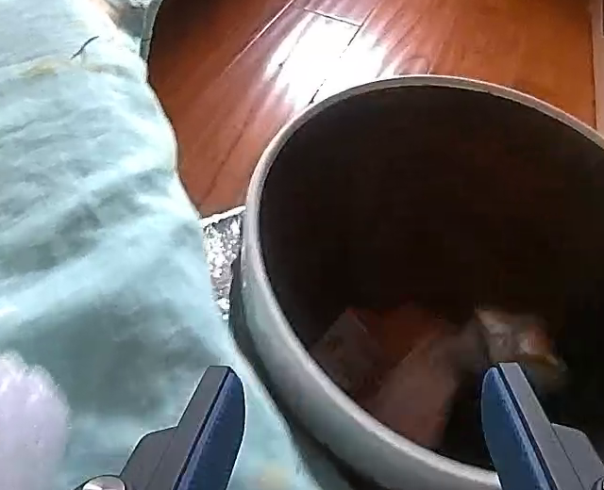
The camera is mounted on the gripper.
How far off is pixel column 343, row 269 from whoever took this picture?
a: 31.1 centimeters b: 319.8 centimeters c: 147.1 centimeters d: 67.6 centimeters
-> a
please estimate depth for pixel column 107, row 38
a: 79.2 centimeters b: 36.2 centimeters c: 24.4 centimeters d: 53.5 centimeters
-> c
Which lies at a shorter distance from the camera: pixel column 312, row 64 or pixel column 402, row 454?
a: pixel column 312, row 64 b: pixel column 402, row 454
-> b
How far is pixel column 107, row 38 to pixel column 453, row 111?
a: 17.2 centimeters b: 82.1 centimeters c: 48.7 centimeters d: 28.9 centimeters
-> a
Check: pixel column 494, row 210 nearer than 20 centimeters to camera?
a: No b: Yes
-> a
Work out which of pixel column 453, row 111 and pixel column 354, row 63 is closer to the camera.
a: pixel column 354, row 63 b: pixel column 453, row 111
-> b
